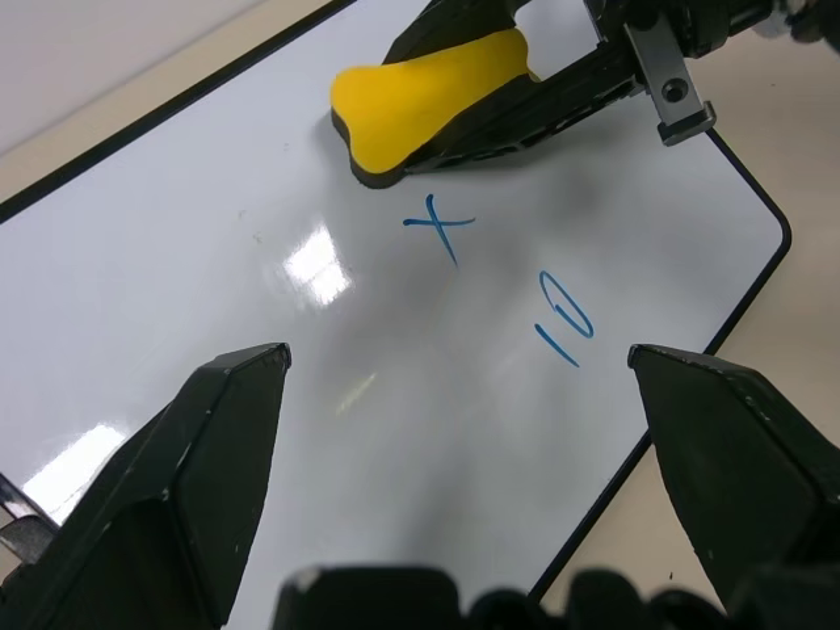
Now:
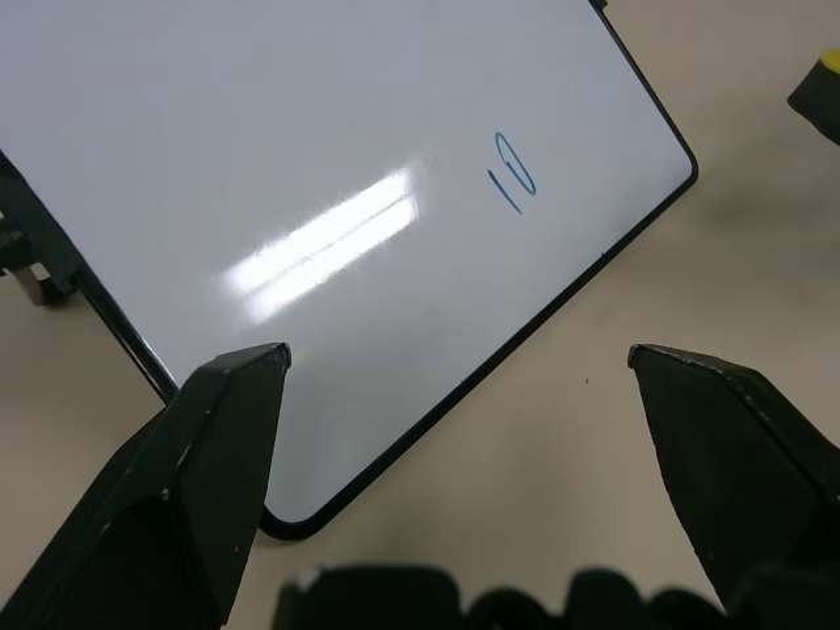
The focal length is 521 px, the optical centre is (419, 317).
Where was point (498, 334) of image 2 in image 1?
[553, 530]
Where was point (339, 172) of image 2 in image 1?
[357, 392]
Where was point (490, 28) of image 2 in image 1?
hidden
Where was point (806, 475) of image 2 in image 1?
on the gripper
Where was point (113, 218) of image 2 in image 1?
hidden
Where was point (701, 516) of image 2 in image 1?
on the gripper
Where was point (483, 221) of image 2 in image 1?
[526, 398]
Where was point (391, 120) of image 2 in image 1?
[409, 306]
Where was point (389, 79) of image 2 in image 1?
[400, 255]
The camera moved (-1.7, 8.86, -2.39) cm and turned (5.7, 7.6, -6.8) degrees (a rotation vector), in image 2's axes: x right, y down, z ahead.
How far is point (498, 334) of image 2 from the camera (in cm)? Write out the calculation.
In image 1: (553, 530)
Lens distortion: small
Without the rotation = (553, 530) rotated by (-5.7, -7.6, 6.8) degrees = (456, 599)
Parallax in y = 599 - 334 = 265 px
Pixels from centre = 599 - 317 = 282 px
Depth = (focal length × move down - pixels from centre × move ahead) / parallax = (521 × 8.86 - 282 × (-2.39)) / 265 = (4616.06 - (-673.98)) / 265 = 5290.04 / 265 = 20.0 cm
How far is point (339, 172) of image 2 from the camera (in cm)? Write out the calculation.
In image 1: (357, 392)
Lens distortion: small
Without the rotation = (357, 392) rotated by (-5.7, -7.6, 6.8) degrees = (271, 436)
Parallax in y = 436 - 172 = 264 px
Pixels from centre = 436 - 317 = 119 px
Depth = (focal length × move down - pixels from centre × move ahead) / parallax = (521 × 8.86 - 119 × (-2.39)) / 264 = (4616.06 - (-284.41)) / 264 = 4900.47 / 264 = 18.6 cm
